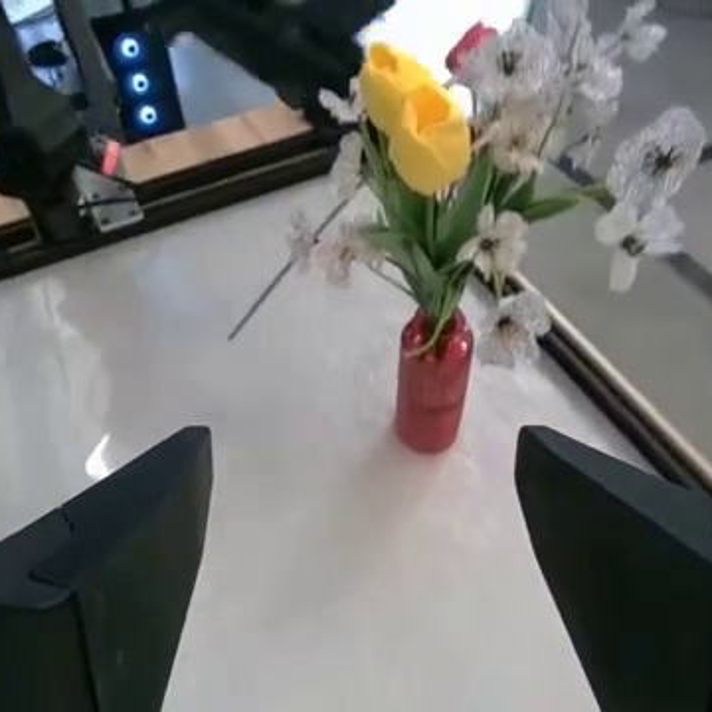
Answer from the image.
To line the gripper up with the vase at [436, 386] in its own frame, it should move 72 millimeters to the right and 130 millimeters down.
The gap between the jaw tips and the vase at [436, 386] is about 356 millimeters.
